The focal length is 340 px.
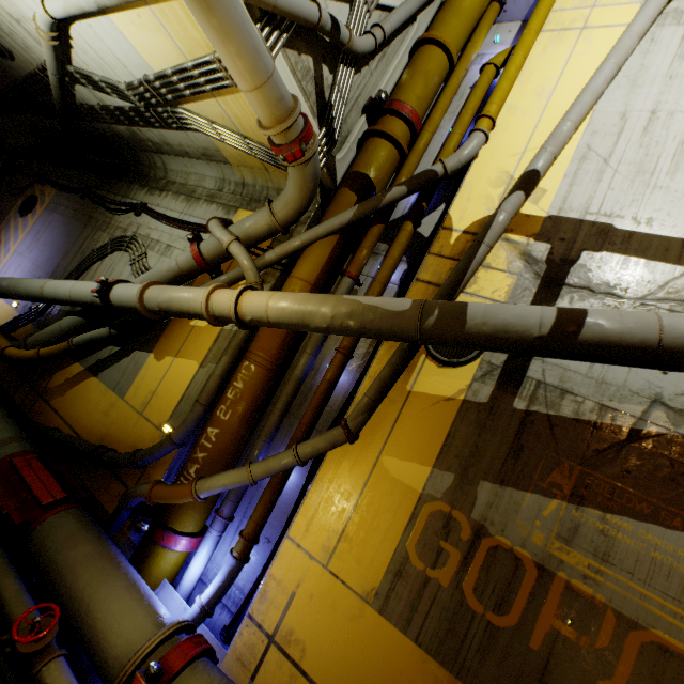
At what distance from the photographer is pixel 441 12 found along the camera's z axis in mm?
6488

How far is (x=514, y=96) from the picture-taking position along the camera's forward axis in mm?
5609

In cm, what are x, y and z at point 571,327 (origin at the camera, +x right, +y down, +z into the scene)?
(204, -13, 305)

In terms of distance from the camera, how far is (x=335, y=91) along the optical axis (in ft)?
18.0

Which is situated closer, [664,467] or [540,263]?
[664,467]

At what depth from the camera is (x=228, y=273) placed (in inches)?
242

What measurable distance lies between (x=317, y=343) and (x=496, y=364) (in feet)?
8.63

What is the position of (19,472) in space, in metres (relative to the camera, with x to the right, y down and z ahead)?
(-4.84, 1.97, 5.14)

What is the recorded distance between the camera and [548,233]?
4.64 metres

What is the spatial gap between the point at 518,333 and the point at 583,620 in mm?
2818

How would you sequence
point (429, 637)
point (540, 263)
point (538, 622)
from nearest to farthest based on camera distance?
point (538, 622) → point (429, 637) → point (540, 263)

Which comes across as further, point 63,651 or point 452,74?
point 452,74

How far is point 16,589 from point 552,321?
644 cm

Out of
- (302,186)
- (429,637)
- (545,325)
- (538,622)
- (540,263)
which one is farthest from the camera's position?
(302,186)

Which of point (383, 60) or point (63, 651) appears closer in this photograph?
point (63, 651)

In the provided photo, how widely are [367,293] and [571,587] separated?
4250 mm

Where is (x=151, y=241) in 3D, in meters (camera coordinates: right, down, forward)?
(-4.49, -2.38, 8.05)

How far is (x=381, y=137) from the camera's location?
239 inches

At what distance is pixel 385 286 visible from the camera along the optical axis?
17.9 feet

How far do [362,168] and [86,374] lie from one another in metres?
7.03

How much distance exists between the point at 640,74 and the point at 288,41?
5.05 metres

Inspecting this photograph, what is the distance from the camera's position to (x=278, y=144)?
4.70 meters

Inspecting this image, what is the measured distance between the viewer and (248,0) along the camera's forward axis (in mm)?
3762
